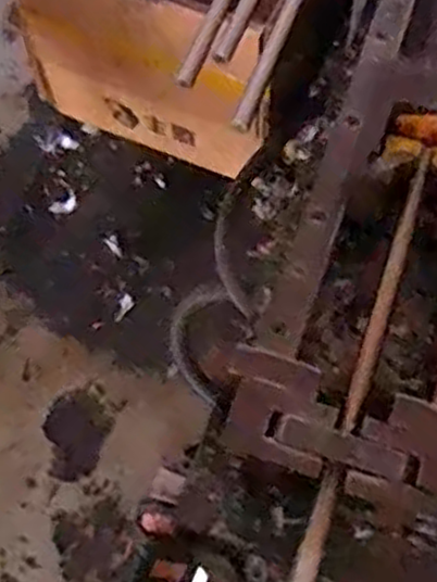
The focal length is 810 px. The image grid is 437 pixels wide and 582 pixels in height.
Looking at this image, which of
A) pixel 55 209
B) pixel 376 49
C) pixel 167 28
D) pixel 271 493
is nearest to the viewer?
pixel 271 493

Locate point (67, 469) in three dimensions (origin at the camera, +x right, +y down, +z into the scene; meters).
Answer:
(-0.271, 0.321, 1.515)

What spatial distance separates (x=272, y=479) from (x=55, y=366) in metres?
0.99

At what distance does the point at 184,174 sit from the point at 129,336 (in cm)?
40.8

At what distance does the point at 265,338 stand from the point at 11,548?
0.98 m

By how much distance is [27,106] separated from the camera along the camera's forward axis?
182.0cm

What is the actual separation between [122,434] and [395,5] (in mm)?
970

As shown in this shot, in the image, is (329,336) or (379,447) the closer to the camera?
(379,447)

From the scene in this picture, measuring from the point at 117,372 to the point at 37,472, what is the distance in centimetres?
22.6

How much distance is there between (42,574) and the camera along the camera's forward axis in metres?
1.45

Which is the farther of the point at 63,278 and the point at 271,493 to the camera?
the point at 63,278

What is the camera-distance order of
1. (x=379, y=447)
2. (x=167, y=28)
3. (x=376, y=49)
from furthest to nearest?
(x=167, y=28) > (x=376, y=49) > (x=379, y=447)

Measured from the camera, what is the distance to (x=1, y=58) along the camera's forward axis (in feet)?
6.14

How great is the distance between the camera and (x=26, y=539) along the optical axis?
1.48 meters

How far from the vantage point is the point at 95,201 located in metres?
1.77

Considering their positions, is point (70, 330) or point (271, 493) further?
point (70, 330)

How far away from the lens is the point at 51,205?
1.75 m

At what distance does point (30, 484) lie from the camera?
59.55 inches

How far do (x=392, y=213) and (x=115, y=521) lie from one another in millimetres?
937

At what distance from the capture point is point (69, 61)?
1.41 meters

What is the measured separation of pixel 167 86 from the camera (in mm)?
1397

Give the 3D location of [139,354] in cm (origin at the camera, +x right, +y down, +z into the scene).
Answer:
(-15.0, 12.0, 156.7)

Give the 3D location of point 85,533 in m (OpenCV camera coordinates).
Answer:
(-0.230, 0.420, 1.466)
